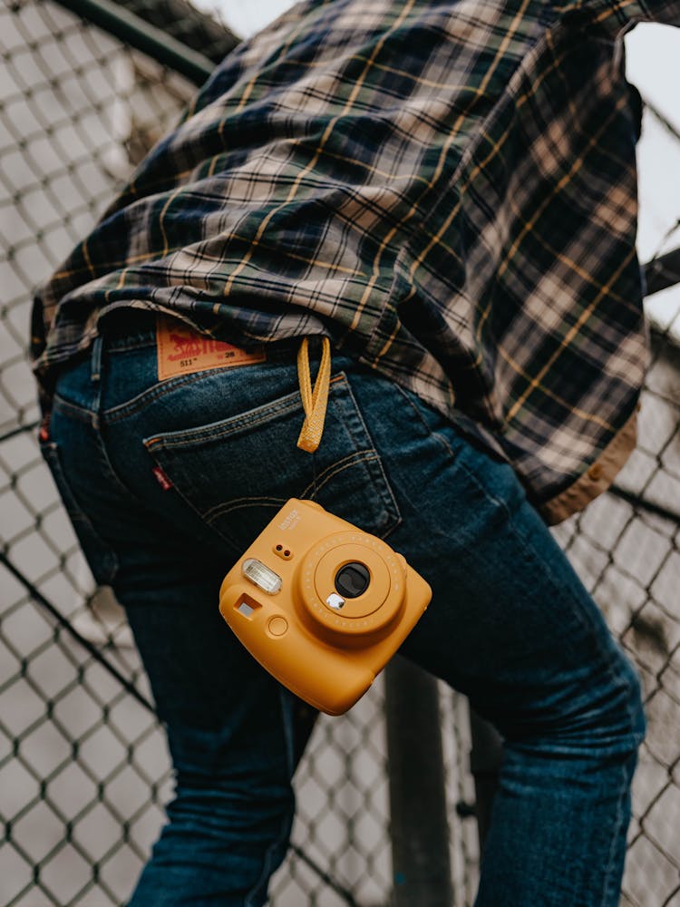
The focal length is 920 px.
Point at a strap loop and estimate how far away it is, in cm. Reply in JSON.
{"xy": [314, 395], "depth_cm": 63.6}
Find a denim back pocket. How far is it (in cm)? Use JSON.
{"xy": [276, 467], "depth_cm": 64.4}
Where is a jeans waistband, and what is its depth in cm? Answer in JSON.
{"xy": [145, 336], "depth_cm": 68.8}
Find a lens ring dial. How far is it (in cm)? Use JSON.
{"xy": [357, 606], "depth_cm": 58.7}
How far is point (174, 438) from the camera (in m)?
0.654
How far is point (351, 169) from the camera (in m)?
0.699
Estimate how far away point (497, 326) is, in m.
0.823
